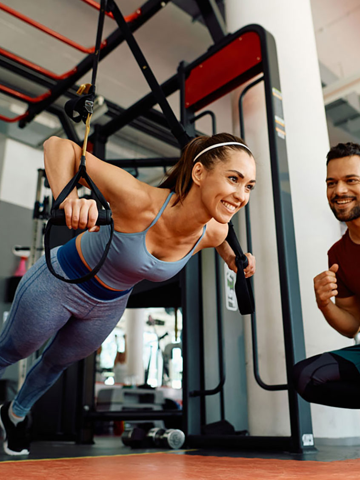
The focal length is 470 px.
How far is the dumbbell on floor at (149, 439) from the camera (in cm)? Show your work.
Edges: (121, 436), (184, 439)
Actual size: about 37.2 cm
Size in the image = sqrt((184 - 121)^2 + (439 - 436)^2) = 63 px
Depth = focal length * actual size / size in the image = 470 * 37.2 / 63 = 277.5 cm
